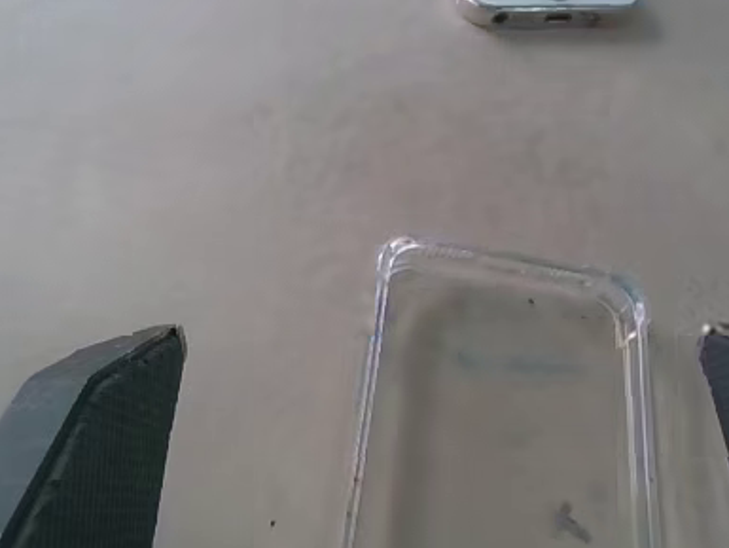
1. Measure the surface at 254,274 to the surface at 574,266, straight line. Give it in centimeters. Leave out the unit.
7.4
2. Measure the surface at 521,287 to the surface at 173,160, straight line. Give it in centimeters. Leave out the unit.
8.7
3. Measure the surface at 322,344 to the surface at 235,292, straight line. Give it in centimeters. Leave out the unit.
2.2
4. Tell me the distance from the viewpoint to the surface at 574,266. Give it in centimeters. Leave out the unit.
17.3
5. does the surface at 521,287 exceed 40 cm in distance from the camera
No
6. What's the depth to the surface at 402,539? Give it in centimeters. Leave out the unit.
13.3
